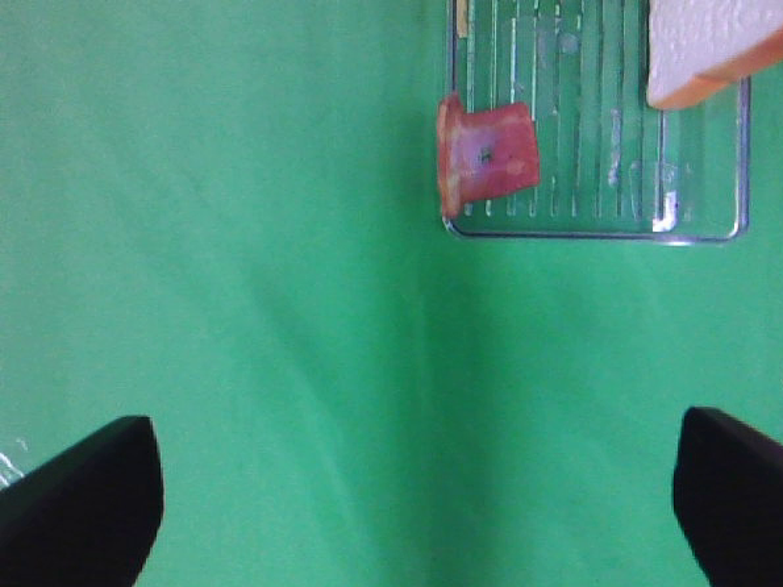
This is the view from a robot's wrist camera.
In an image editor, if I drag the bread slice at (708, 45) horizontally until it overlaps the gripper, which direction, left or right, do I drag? left
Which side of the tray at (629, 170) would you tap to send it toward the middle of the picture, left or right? right
